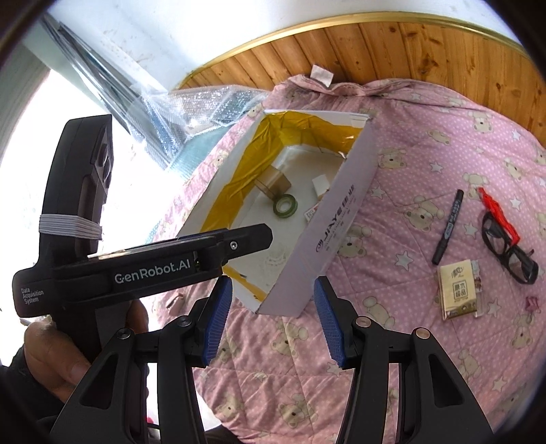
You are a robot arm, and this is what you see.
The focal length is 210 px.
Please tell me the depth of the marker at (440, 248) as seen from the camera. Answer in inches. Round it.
Around 9in.
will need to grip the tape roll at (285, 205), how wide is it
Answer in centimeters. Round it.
Around 5cm.
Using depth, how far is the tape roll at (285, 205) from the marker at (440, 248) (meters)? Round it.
Around 0.29m.
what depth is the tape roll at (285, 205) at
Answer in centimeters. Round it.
Around 41cm.
